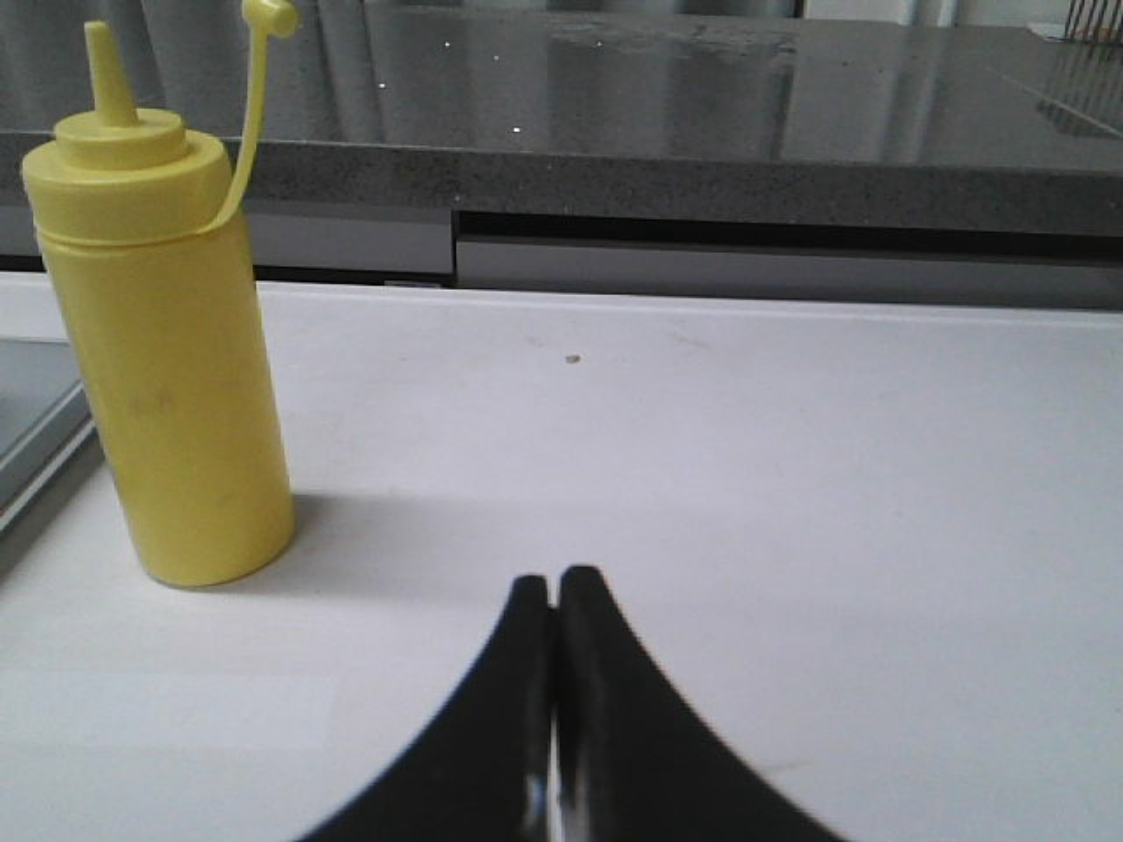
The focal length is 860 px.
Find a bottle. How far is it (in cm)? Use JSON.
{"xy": [167, 351], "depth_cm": 29.0}
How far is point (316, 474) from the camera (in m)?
0.407
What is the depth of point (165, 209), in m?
0.268
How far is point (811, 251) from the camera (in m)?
0.577
